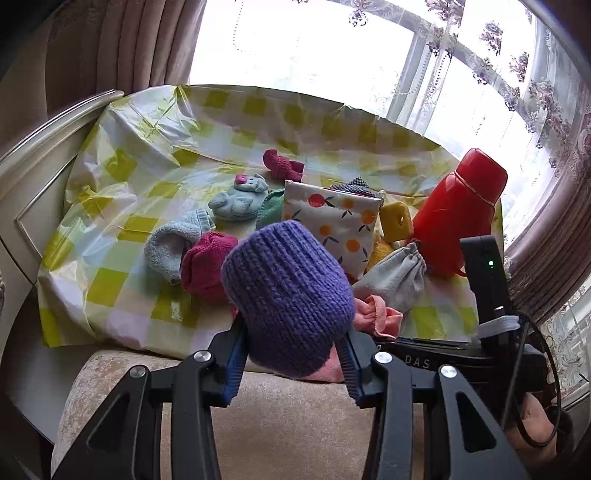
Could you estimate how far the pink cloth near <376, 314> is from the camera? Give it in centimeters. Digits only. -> 19.2
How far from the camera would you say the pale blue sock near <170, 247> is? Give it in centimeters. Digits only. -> 24.0
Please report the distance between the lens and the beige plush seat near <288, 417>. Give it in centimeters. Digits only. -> 14.9
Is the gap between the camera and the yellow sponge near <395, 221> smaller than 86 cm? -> Yes.
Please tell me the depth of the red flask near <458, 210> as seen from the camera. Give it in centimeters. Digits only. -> 27.8
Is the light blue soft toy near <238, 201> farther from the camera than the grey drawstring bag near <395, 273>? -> Yes.
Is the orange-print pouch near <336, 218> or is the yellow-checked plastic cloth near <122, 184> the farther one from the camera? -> yellow-checked plastic cloth
